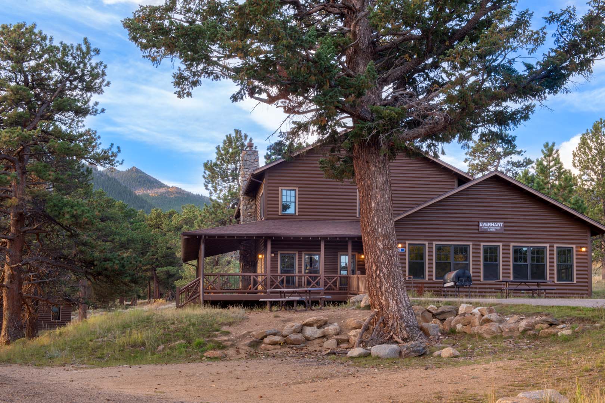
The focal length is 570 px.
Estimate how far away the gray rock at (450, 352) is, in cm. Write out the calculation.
Endpoints: (440, 354), (460, 353)
True span ≈ 41.5 cm
Span in the image = √((460 - 440)² + (354 - 353)²) = 20 px
Distance from the camera = focal length × true span / span in the image = 570 × 41.5 / 20 = 1182.8 cm
